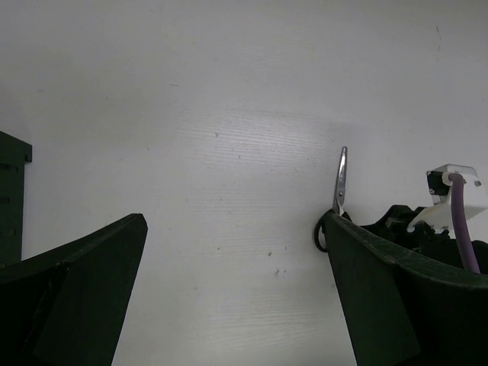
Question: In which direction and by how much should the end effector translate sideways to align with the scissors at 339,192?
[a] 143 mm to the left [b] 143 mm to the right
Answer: [b]

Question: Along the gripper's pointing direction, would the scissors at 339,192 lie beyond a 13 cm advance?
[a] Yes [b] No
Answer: [a]

